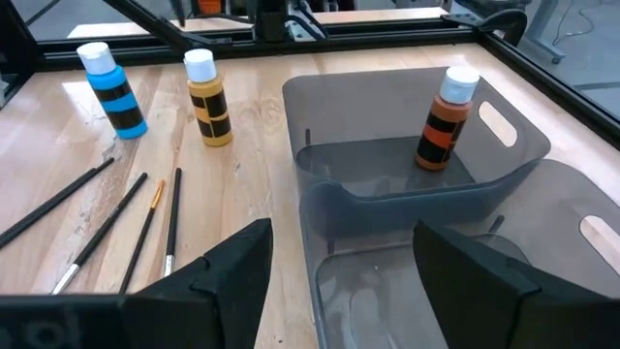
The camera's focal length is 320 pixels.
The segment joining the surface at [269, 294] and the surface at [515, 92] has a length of 42.8 cm.
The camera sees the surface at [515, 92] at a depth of 43.5 cm.
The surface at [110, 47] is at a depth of 49.5 cm.
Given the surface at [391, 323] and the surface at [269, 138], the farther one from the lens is the surface at [269, 138].
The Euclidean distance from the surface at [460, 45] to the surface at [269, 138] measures 40.2 cm.
